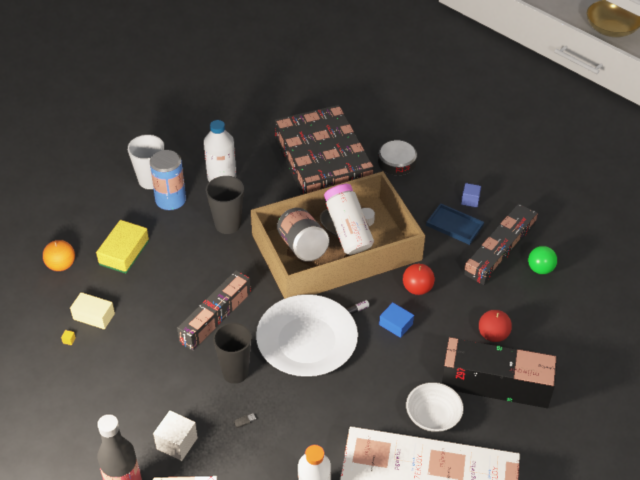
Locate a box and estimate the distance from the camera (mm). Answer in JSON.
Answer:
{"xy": [500, 372], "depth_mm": 1873}

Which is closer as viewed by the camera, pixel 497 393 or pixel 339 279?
pixel 497 393

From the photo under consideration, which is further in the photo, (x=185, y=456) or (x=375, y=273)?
(x=375, y=273)

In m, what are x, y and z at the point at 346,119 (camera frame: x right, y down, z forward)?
(0.060, -0.272, 2.348)

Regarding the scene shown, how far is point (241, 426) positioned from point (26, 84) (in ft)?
3.662

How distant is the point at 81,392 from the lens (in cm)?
192.9

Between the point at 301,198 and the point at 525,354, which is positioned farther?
the point at 301,198

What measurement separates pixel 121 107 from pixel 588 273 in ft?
3.741

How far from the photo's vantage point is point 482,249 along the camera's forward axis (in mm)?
2122

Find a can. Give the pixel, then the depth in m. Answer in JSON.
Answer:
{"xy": [303, 234], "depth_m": 2.032}

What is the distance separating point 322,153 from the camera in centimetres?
227.3

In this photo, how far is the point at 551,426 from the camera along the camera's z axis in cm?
188.6

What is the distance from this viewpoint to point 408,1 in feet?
9.053

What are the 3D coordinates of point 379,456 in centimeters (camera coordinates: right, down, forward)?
(10.2, 37.1, 178.4)

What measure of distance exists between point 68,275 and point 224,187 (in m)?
0.366

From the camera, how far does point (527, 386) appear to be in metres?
1.875

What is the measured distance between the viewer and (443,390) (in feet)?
6.265

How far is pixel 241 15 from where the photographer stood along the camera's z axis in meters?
2.714

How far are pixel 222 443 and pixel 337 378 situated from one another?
250mm
